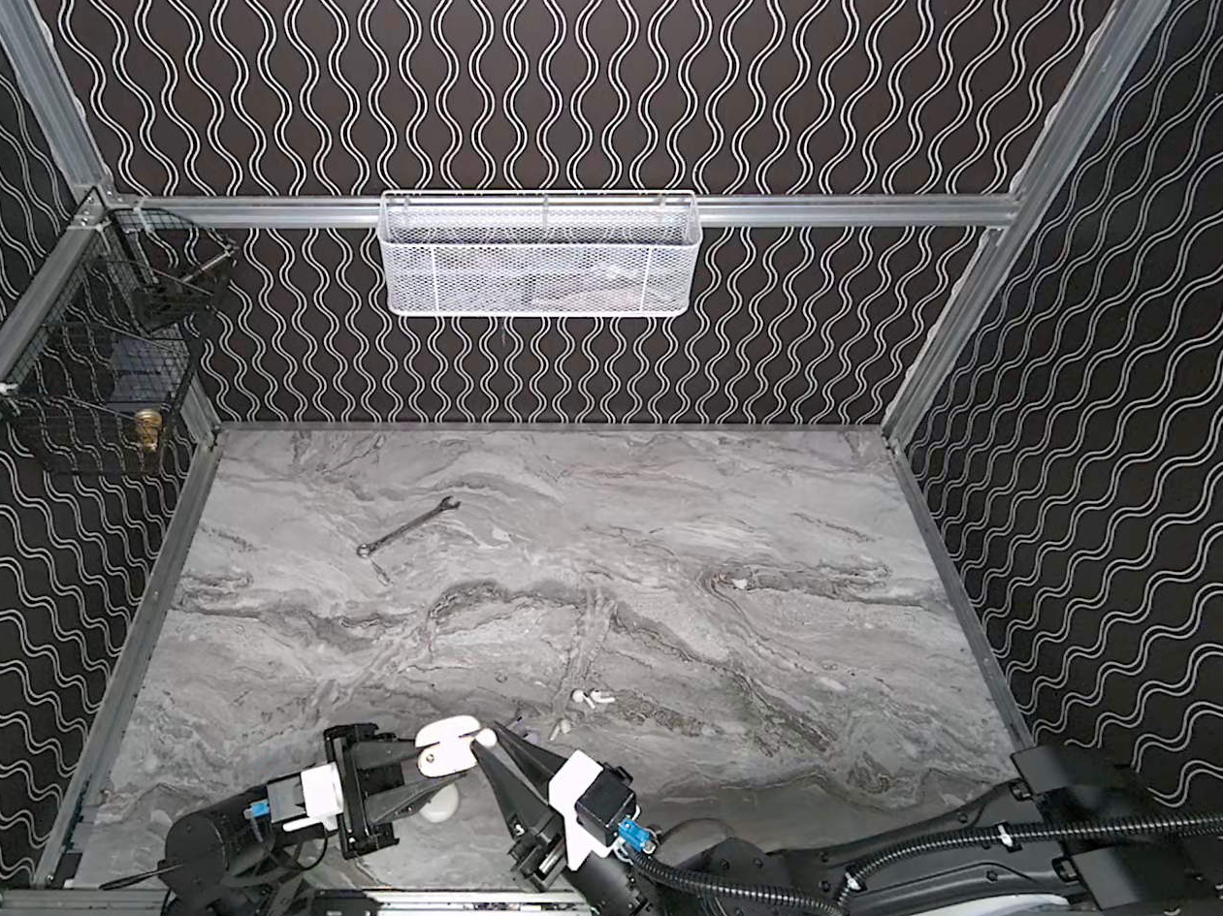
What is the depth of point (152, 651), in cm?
98.0
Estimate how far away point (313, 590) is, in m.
1.032
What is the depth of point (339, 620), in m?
0.999
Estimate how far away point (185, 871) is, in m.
0.542
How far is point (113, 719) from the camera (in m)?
0.959
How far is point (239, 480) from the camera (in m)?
1.160
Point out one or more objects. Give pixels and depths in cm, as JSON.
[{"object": "black wire basket", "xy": [111, 368], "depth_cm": 92.7}, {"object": "white mesh basket", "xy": [486, 251], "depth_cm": 61.1}, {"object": "silver wrench", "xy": [361, 550], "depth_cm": 107.0}]
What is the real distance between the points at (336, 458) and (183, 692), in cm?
42.8
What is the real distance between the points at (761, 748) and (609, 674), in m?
0.204
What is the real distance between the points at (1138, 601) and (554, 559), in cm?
66.8
